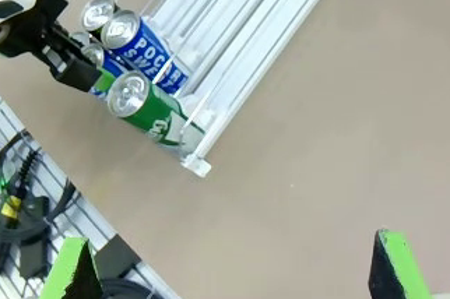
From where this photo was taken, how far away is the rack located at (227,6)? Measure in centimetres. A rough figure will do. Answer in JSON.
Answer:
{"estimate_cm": 69}
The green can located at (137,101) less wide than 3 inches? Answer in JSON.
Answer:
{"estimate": true}
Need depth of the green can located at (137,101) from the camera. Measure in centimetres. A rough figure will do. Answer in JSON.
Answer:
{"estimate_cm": 51}
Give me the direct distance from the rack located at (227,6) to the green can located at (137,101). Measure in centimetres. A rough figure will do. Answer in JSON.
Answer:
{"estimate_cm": 24}
